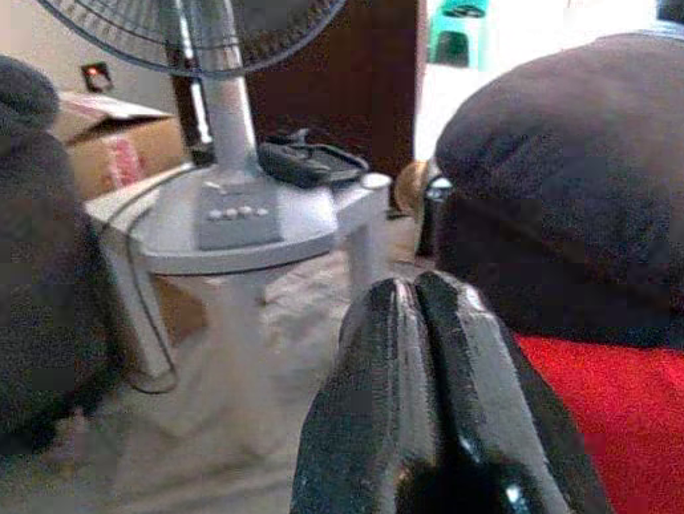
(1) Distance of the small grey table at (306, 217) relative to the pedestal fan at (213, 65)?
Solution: 196 millimetres
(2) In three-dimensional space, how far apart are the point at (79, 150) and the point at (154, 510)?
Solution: 529 millimetres
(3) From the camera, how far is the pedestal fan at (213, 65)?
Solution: 534 millimetres
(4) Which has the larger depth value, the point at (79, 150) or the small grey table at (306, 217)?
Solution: the point at (79, 150)
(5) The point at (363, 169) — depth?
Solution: 790 millimetres
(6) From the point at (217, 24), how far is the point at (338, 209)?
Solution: 289 millimetres
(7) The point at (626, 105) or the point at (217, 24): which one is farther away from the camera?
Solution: the point at (217, 24)
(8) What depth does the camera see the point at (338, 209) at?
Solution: 735 millimetres
